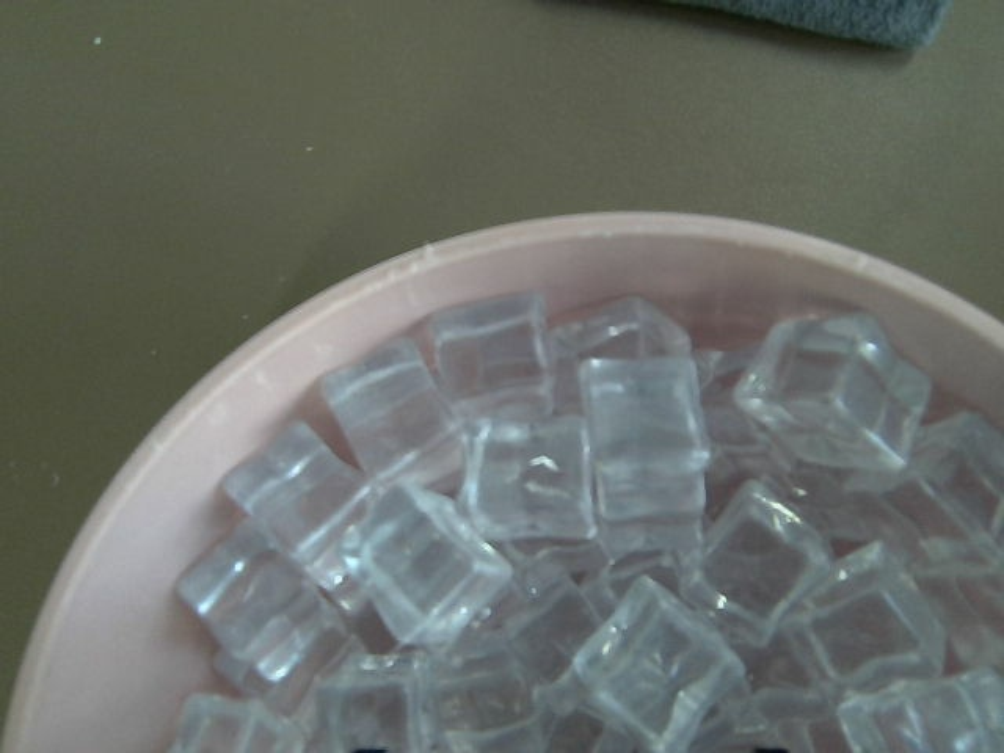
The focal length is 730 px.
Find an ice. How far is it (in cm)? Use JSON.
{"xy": [827, 383], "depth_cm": 12.5}
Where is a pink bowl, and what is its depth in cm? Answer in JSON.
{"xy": [116, 651], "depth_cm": 13.0}
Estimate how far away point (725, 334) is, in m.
0.144
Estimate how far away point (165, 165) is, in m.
0.220
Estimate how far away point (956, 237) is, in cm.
21.1
